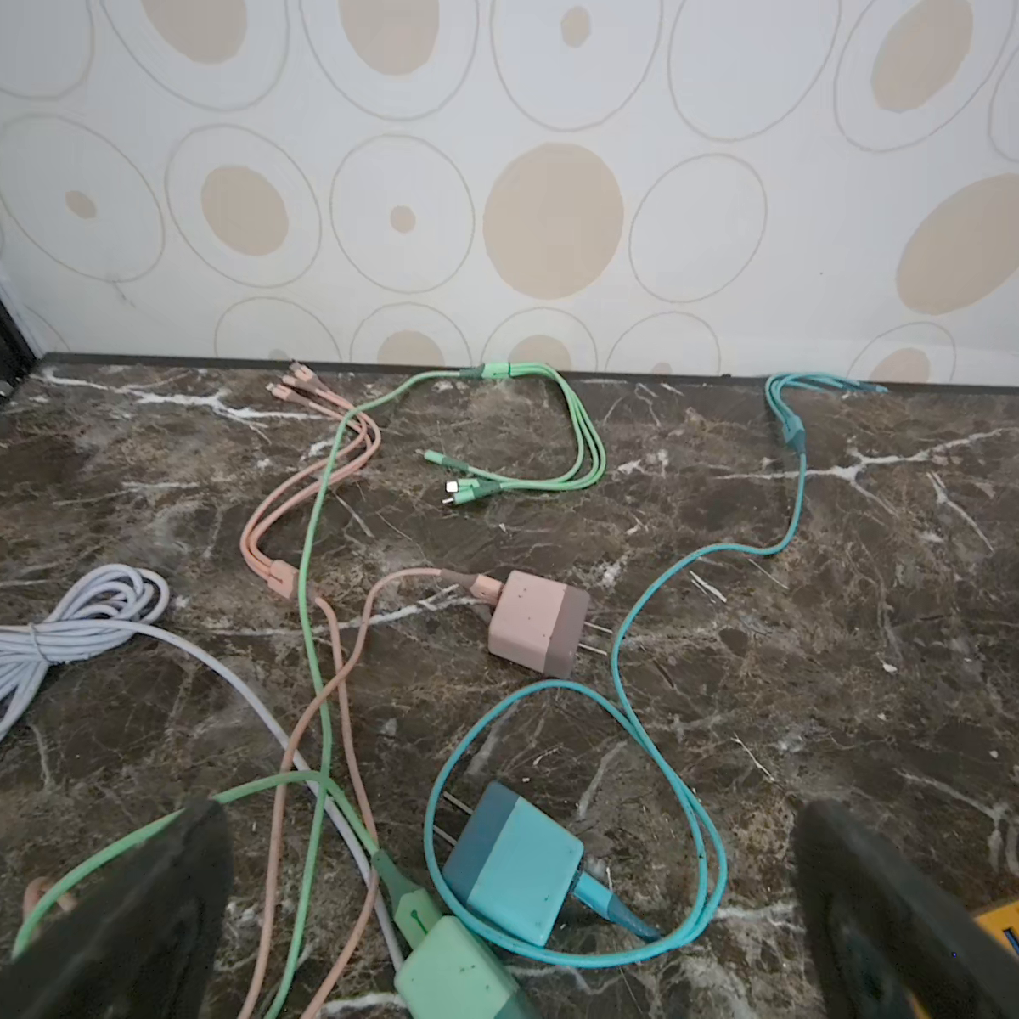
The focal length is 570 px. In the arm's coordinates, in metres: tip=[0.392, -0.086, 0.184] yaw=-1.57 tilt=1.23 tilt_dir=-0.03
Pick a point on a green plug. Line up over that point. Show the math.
Green plug: at (454, 971)
Where the gripper would land: (475, 968)
Error right in the picture ≈ -0.007 m
Error up in the picture ≈ -0.001 m
Picture right, in the arm's axes = (cos(yaw), sin(yaw)) = (cos(-1.57), sin(-1.57)) = (0.001, -1.000)
Picture up, in the arm's axes = (-sin(yaw), cos(yaw)) = (1.000, 0.001)
Move = error right × picture right + error up × picture up = -0.007 × (0.001, -1.000) + (-0.001) × (1.000, 0.001) = (-0.001, 0.007) m
Target = tip + move = (0.392, -0.086) + (-0.001, 0.007) = (0.391, -0.079) m
Length of the move = √((-0.001)² + 0.007²) = 0.007 m
Lined up before the move (within 0.02 m)? 0.007 < 0.02, so yes
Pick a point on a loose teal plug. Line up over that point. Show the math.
Loose teal plug: at (516, 869)
Where the gripper would land: (475, 968)
Error right in the picture ≈ 0.015 m
Error up in the picture ≈ 0.031 m
Picture right, in the arm's axes = (cos(yaw), sin(yaw)) = (cos(-1.57), sin(-1.57)) = (0.001, -1.000)
Picture up, in the arm's axes = (-sin(yaw), cos(yaw)) = (1.000, 0.001)
Move = error right × picture right + error up × picture up = 0.015 × (0.001, -1.000) + 0.031 × (1.000, 0.001) = (0.031, -0.015) m
Target = tip + move = (0.392, -0.086) + (0.031, -0.015) = (0.423, -0.101) m
Length of the move = √(0.031² + (-0.015)²) = 0.034 m
Lined up before the move (within 0.02 m)? 0.034 ≥ 0.02, so no
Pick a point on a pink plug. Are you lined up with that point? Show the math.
Pink plug: at (537, 622)
Where the gripper would land: (475, 968)
Error right in the picture ≈ 0.027 m
Error up in the picture ≈ 0.135 m
Picture right, in the arm's axes = (cos(yaw), sin(yaw)) = (cos(-1.57), sin(-1.57)) = (0.001, -1.000)
Picture up, in the arm's axes = (-sin(yaw), cos(yaw)) = (1.000, 0.001)
Move = error right × picture right + error up × picture up = 0.027 × (0.001, -1.000) + 0.135 × (1.000, 0.001) = (0.135, -0.027) m
Target = tip + move = (0.392, -0.086) + (0.135, -0.027) = (0.527, -0.113) m
Length of the move = √(0.135² + (-0.027)²) = 0.138 m
Lined up (within 0.02 m)? 0.138 ≥ 0.02, so no
